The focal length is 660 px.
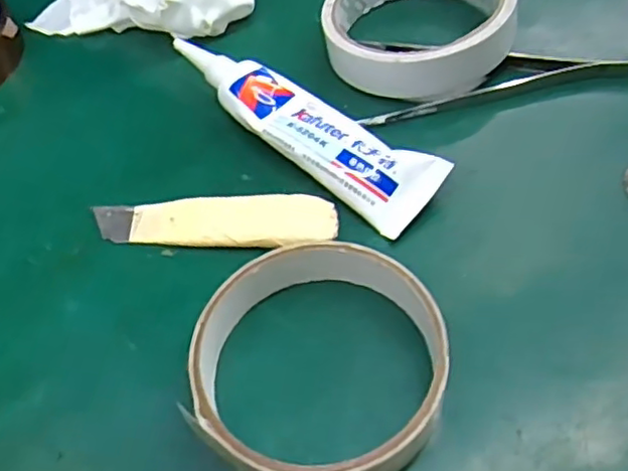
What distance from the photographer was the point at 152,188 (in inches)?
11.47

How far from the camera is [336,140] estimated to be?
272mm

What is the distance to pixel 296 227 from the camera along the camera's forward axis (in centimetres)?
26.0

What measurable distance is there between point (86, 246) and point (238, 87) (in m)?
0.094

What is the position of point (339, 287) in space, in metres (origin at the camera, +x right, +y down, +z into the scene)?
(0.010, 0.020, 0.250)

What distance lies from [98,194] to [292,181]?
0.284 ft

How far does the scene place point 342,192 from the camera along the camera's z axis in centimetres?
26.7

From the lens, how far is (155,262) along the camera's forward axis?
266 millimetres

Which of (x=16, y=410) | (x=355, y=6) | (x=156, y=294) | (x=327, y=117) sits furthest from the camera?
(x=355, y=6)

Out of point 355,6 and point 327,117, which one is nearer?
point 327,117

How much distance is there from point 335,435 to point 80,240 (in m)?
0.135

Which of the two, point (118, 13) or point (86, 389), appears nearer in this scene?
point (86, 389)

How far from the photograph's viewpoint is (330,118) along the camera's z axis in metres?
0.282

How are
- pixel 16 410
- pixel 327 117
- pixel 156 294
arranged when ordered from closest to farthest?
1. pixel 16 410
2. pixel 156 294
3. pixel 327 117

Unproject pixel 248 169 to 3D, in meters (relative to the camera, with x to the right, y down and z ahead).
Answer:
(-0.029, -0.029, 0.289)

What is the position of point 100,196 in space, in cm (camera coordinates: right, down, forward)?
(-9.4, -1.7, 29.1)

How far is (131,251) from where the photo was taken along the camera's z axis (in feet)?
0.884

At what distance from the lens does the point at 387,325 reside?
0.782ft

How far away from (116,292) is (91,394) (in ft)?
0.137

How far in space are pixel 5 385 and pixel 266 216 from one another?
0.374 feet

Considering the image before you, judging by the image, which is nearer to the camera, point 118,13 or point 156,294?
point 156,294

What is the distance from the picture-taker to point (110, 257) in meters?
0.268

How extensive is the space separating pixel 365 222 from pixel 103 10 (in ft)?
0.646
